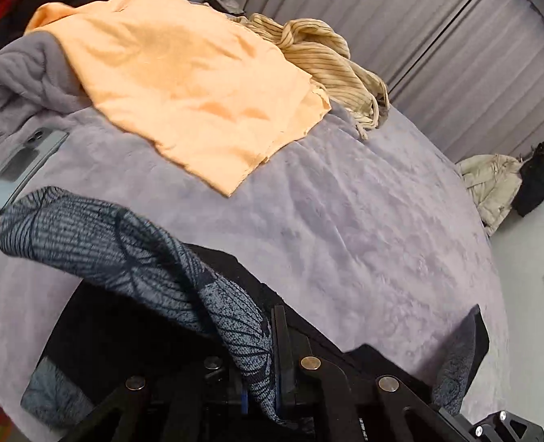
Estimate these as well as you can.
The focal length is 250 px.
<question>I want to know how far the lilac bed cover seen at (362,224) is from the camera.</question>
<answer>0.394 m.</answer>
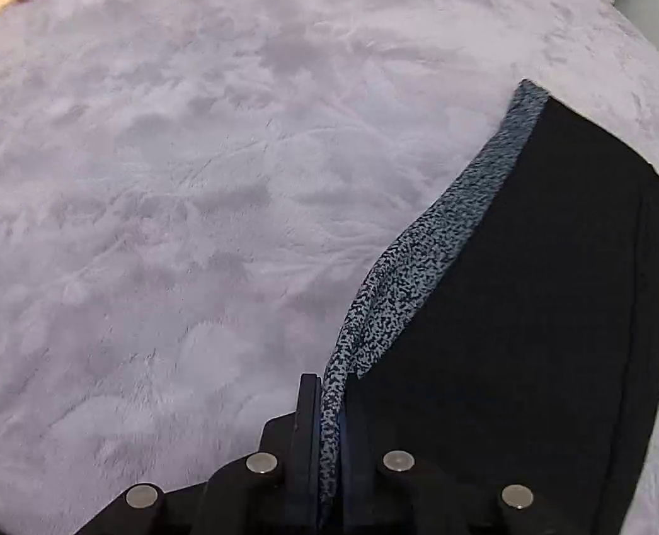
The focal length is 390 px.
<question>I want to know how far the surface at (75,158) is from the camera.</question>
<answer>0.157 m.</answer>
